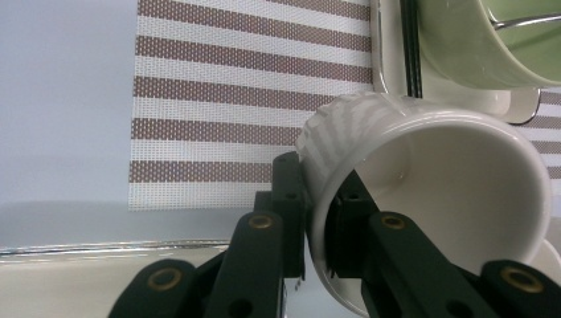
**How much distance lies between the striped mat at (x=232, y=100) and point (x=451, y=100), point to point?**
16.8 centimetres

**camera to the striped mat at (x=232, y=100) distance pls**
16.8 centimetres

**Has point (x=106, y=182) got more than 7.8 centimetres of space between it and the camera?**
Yes

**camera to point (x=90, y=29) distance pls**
14.7 centimetres

